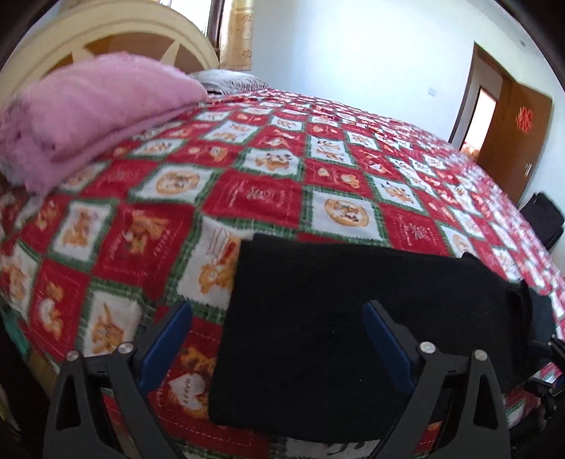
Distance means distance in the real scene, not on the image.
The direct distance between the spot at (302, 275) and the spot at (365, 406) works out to 100 mm.
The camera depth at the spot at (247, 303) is 132 mm.
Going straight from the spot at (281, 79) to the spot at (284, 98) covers 1392 mm.
